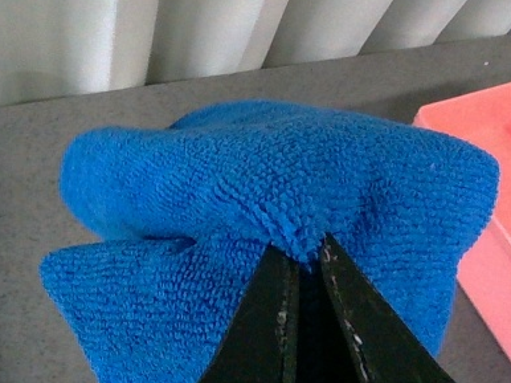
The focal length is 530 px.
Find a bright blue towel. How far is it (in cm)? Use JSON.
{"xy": [185, 200], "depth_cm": 11.7}
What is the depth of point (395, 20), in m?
0.77
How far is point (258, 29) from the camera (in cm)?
61.6
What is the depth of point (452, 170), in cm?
12.8
